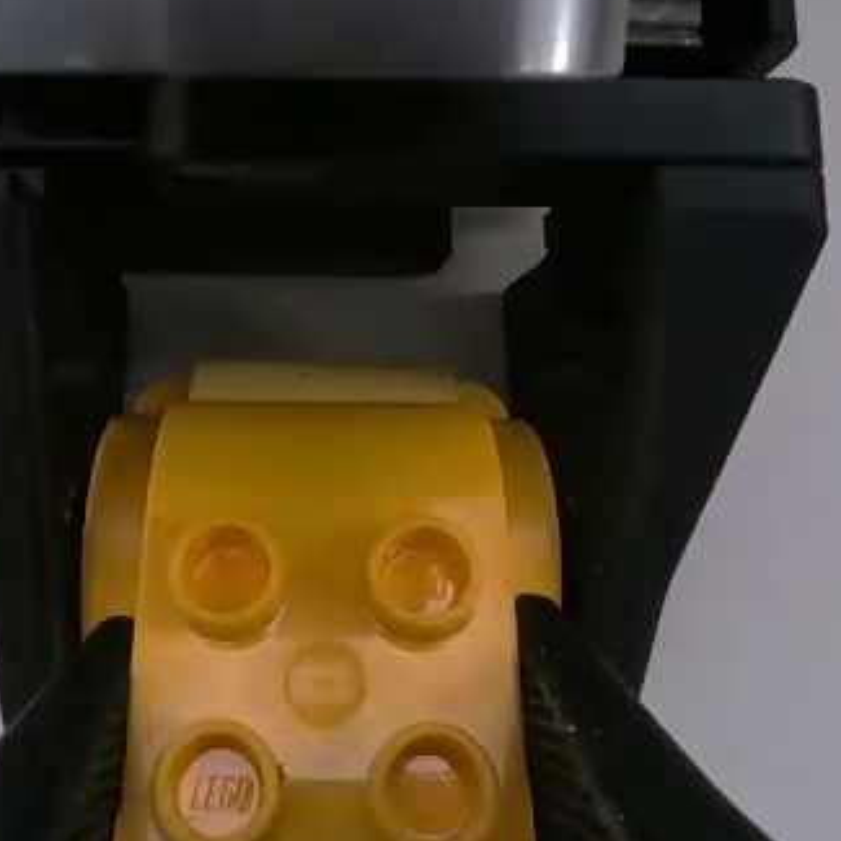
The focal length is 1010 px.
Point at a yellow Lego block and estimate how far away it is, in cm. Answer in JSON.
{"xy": [340, 547], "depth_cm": 8.9}
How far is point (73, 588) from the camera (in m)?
0.110
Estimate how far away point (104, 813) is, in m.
0.074
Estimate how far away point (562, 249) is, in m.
0.131
